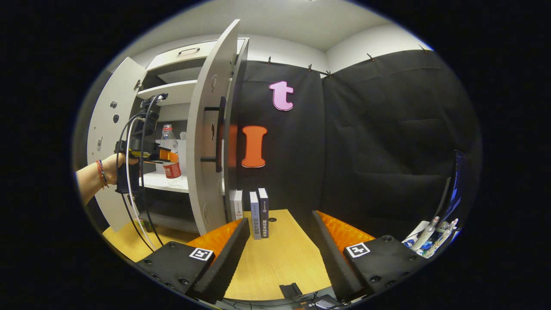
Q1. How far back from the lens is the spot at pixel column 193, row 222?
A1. Close to 47.5 centimeters.

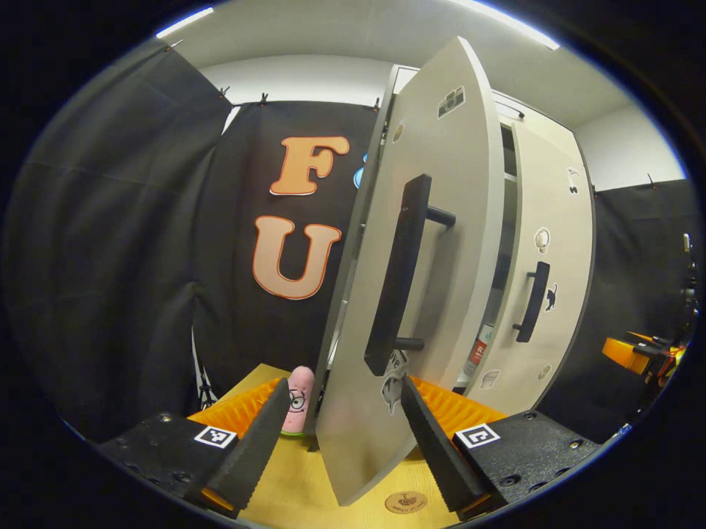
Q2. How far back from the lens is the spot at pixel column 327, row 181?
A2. Close to 80.9 centimeters.

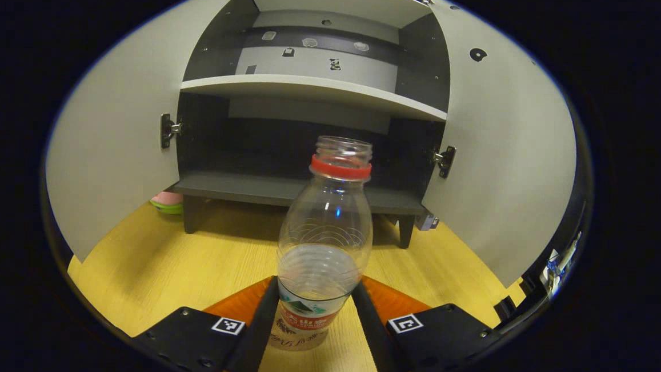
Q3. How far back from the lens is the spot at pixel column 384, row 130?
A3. Close to 49.1 centimeters.

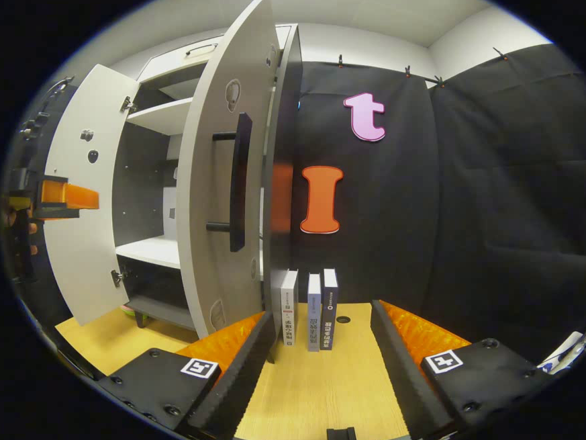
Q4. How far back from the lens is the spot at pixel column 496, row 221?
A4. Close to 52.4 centimeters.

